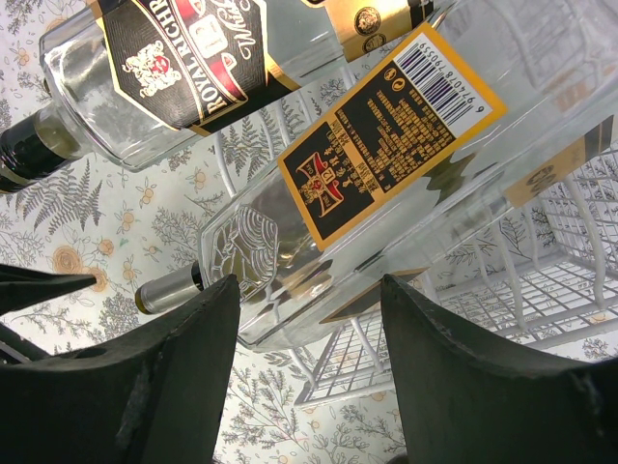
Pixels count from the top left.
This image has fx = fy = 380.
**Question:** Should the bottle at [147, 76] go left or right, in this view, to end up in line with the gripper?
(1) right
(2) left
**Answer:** 1

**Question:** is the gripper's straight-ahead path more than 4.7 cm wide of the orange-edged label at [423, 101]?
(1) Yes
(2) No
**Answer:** 1

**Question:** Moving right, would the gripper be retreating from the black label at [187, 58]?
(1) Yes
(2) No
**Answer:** 1

